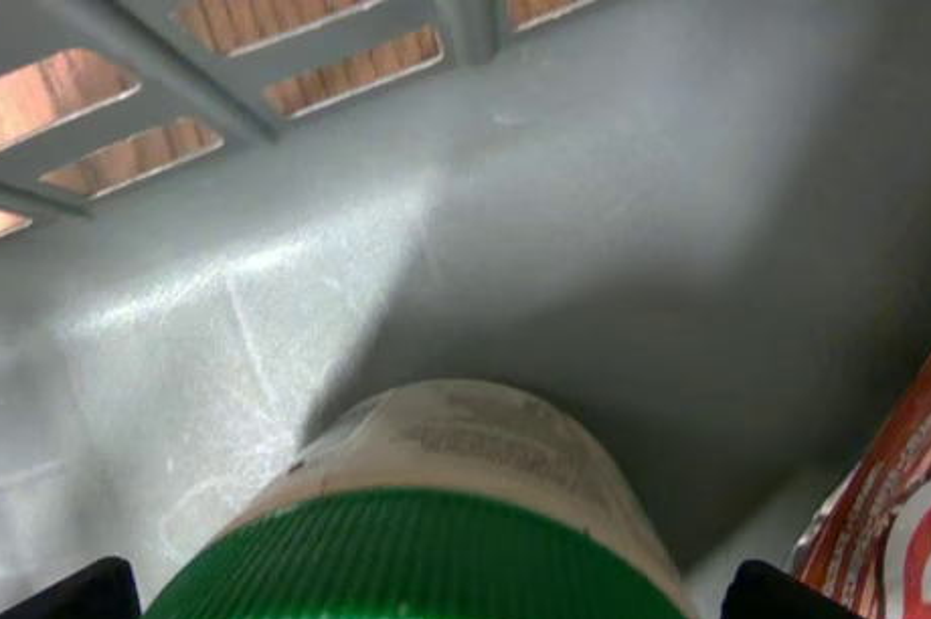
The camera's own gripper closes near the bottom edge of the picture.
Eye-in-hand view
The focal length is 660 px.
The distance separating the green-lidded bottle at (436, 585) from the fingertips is 5 cm.
